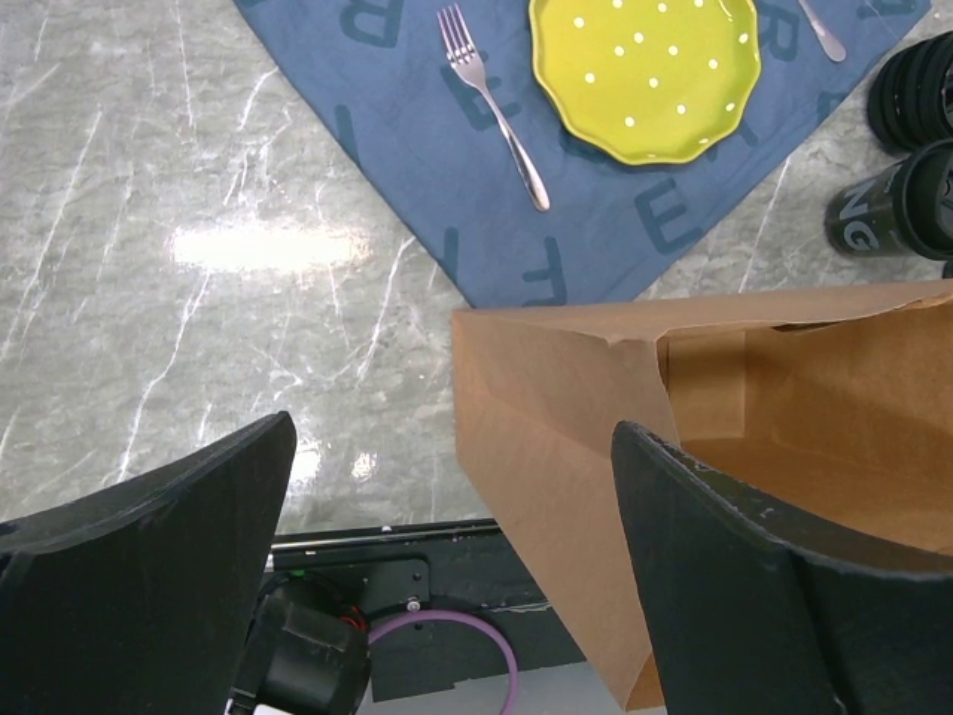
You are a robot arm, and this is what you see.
Input: How far does the hand have to reach forward to get level with the brown paper bag at 809,393? (Unit: mm) Tell me briefly.
Output: Approx. 174 millimeters.
Input: How far does the hand have to reach forward to get level with the yellow plate at 649,81? (Unit: mm) Tell me briefly.
Output: Approx. 396 millimeters.
Input: Could you tell me how far to the left or right the yellow plate at 649,81 is from the fingers? (Unit: mm) Tell me briefly.
Output: Maybe 143 millimeters to the right.
